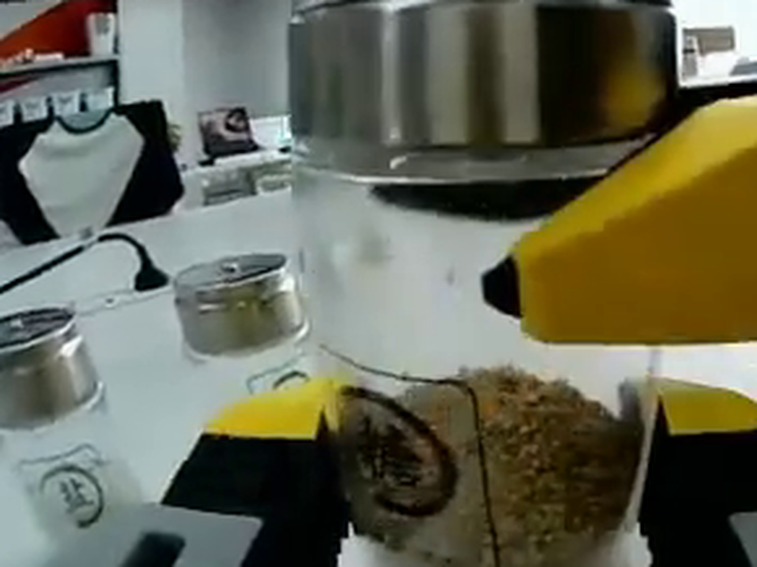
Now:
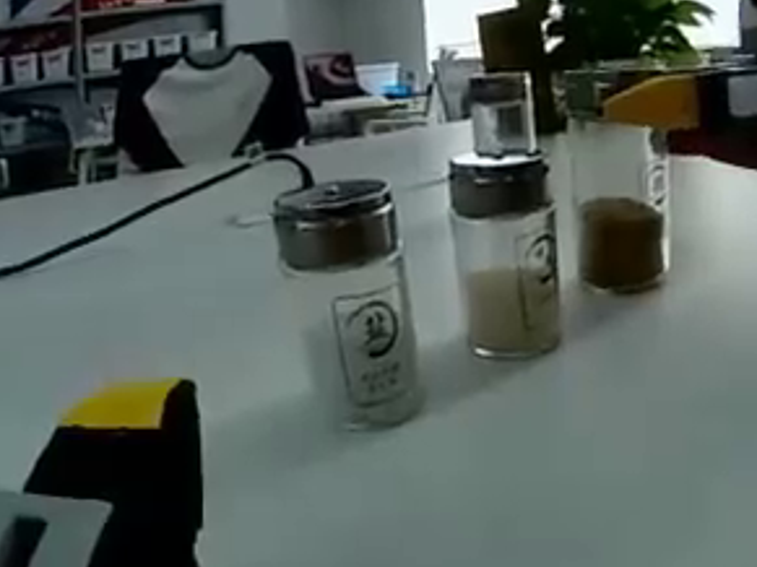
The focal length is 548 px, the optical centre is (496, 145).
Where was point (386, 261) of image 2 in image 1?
[81, 412]
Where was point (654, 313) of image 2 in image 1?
hidden
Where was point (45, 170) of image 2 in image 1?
out of view
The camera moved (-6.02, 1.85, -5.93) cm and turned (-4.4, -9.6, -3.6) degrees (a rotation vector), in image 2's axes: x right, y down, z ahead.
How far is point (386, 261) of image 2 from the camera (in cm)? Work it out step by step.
Match in image 1: (81, 412)
Lens distortion: too large to triangulate
Depth by eye ≈ 18.0 cm
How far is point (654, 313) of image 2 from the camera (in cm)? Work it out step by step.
Match in image 1: hidden, so can't triangulate
Depth by eye ≈ 25.8 cm
